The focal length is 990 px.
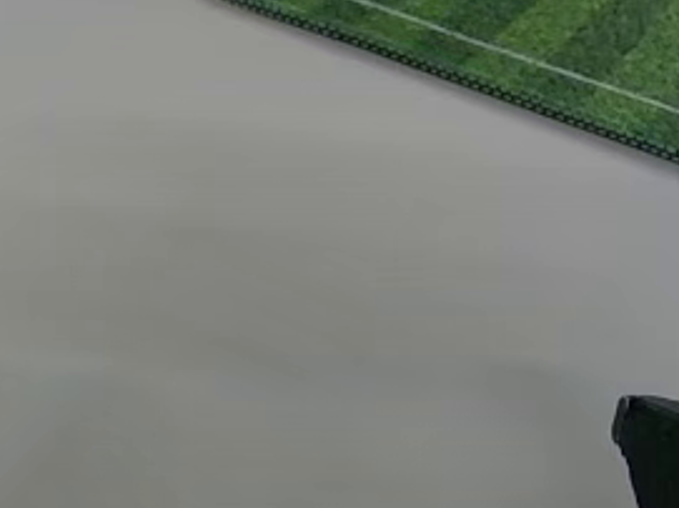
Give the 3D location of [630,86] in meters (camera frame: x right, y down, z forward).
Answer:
(0.057, -0.033, 0.211)

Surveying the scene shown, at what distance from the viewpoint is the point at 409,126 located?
0.201m

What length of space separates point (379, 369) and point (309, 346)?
0.035ft

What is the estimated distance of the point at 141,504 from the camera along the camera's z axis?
11.6 centimetres

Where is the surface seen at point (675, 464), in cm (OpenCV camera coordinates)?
(3.0, 1.9, 9.2)

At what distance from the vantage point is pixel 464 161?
0.193 m

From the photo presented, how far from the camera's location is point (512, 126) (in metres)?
0.204

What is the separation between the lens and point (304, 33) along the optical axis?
22.8 cm

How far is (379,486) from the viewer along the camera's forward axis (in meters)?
0.122

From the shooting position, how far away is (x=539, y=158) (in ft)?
0.641

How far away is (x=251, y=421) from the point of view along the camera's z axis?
129 mm

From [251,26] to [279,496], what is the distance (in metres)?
0.138

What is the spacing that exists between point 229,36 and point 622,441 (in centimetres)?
15.1

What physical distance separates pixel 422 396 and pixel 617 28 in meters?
0.127

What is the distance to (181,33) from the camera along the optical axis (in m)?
0.226

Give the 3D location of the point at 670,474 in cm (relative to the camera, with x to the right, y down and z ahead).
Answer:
(3.0, 2.0, 9.3)
